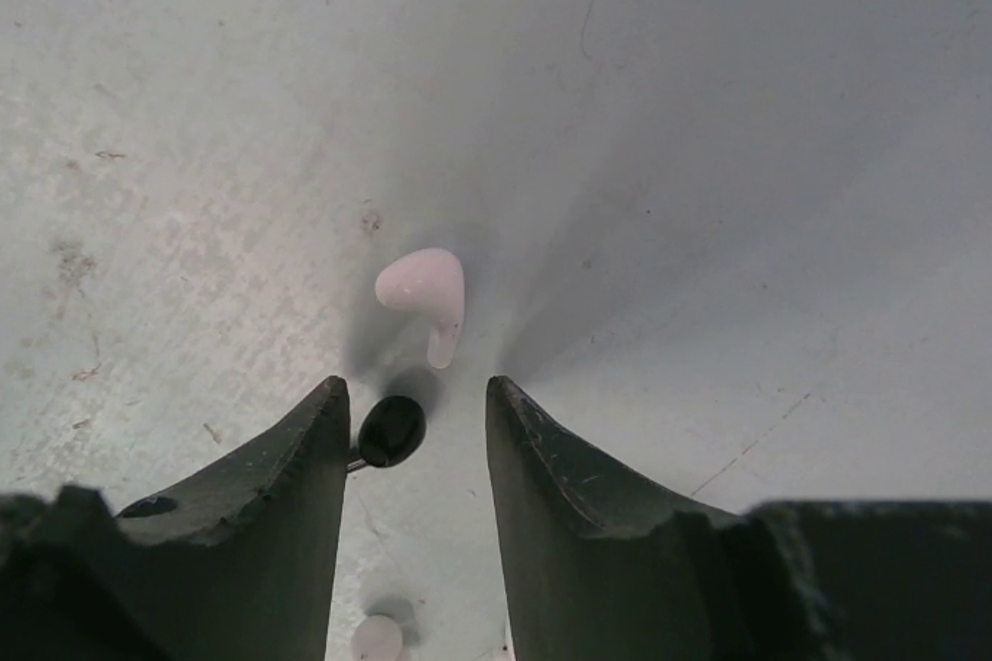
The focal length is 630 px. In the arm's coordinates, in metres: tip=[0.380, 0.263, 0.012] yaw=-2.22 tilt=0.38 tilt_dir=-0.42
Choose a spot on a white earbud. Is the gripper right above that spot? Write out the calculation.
White earbud: pixel (418, 286)
Where the gripper would land: (416, 375)
Gap right in the picture ≈ 0.001 m
Gap up in the picture ≈ 0.027 m
Picture right, in the arm's axes = (cos(yaw), sin(yaw)) = (cos(-2.22), sin(-2.22)) = (-0.605, -0.797)
Picture up, in the arm's axes = (-sin(yaw), cos(yaw)) = (0.797, -0.605)
Move = gap right · picture right + gap up · picture up = 0.001 · (-0.605, -0.797) + 0.027 · (0.797, -0.605) = (0.021, -0.017) m
New position = tip + move = (0.380, 0.263) + (0.021, -0.017) = (0.401, 0.246) m
Length of the move = √(0.021² + (-0.017)²) = 0.027 m
Lined up (within 0.02 m)? 0.027 ≥ 0.02, so no
